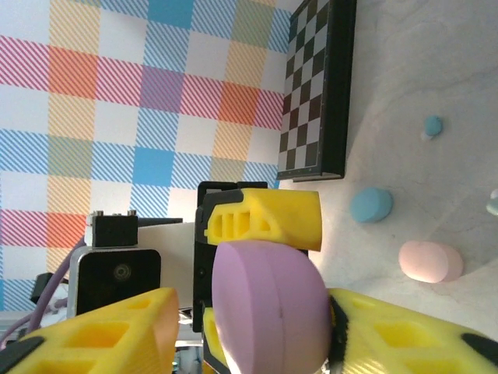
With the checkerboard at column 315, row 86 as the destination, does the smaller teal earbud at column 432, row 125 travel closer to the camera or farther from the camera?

farther

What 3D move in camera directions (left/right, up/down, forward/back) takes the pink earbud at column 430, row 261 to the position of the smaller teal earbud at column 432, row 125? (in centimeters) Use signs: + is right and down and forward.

(2.2, -13.9, 3.3)

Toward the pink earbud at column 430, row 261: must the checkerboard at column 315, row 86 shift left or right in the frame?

right

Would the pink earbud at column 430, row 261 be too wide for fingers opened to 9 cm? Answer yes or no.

No.

